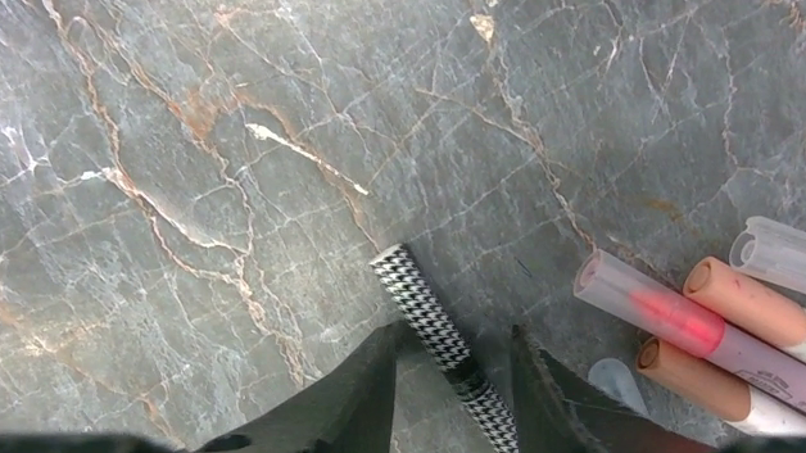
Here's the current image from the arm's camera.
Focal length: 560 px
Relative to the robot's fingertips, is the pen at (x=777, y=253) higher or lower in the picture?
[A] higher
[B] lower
[A] higher
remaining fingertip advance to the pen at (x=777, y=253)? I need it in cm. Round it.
1 centimetre
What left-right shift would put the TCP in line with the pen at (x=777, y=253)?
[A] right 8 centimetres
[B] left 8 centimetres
[A] right 8 centimetres
